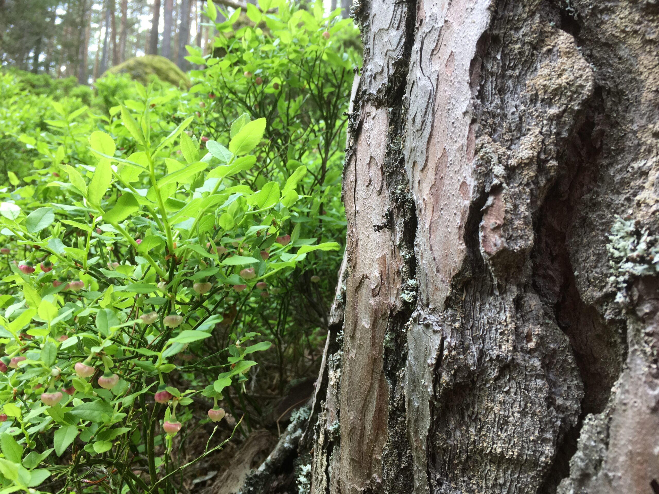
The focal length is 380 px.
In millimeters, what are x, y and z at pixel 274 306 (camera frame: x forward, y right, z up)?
(1906, -276, -295)

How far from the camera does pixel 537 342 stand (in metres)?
0.68

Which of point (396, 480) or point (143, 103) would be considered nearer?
point (396, 480)

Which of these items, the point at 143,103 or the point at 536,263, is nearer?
the point at 536,263

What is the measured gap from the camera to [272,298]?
1.75m

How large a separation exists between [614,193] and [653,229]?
109 mm

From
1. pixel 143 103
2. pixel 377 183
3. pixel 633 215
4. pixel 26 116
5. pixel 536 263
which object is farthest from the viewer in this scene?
pixel 26 116

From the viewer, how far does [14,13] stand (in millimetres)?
11086

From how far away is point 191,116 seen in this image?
65cm

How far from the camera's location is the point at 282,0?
1.44 metres

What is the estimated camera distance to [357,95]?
103 centimetres

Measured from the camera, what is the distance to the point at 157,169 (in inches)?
70.4

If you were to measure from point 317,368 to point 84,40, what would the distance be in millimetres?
17760

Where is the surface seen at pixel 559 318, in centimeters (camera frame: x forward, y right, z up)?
(72, 43, -13)

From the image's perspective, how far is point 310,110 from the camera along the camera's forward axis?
2137 millimetres

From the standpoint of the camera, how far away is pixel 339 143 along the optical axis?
1957 millimetres

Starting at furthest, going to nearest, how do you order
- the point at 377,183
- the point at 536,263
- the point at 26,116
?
the point at 26,116, the point at 377,183, the point at 536,263

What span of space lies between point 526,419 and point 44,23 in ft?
54.3

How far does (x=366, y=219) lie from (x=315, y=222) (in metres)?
0.54

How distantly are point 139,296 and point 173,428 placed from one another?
28 cm

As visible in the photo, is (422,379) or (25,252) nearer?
(422,379)

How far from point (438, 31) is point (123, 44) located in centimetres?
1963

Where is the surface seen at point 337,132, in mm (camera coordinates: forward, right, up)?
(1781, 38, 533)
